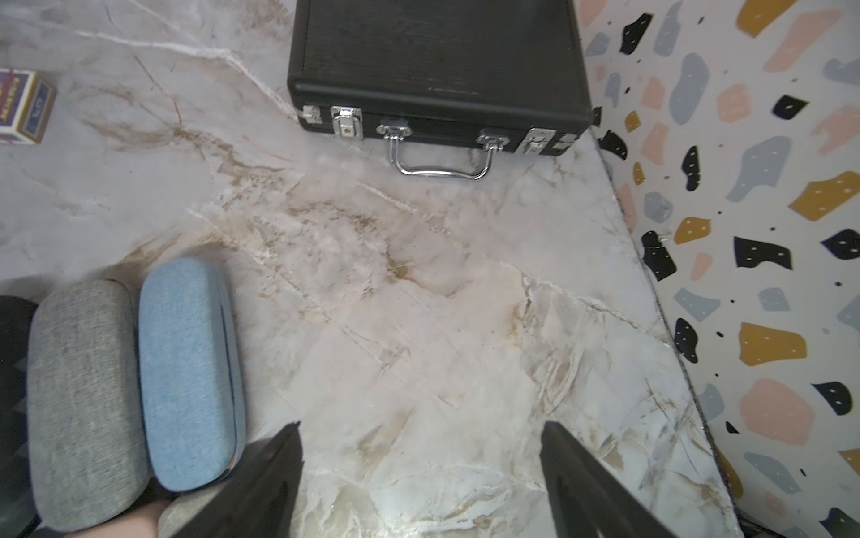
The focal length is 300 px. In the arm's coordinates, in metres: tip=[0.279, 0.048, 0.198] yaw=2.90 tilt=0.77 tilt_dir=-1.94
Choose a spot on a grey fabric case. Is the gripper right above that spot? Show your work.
Grey fabric case: pixel (91, 473)
Where the gripper would land: (400, 392)
Error right in the image ≈ -0.206 m
Error up in the image ≈ -0.046 m
Image right, in the arm's axes = (cos(yaw), sin(yaw)) = (cos(2.90), sin(2.90)) = (-0.971, 0.239)
Image up, in the arm's axes = (-sin(yaw), cos(yaw)) = (-0.239, -0.971)
Move = error right × image right + error up × image up = -0.206 × (-0.971, 0.239) + (-0.046) × (-0.239, -0.971) = (0.211, -0.005) m
Target = tip + move = (0.279, 0.048) + (0.211, -0.005) = (0.490, 0.043) m
Length of the move = √(0.211² + (-0.005)²) = 0.211 m
Lined up (within 0.02 m)? 0.211 ≥ 0.02, so no
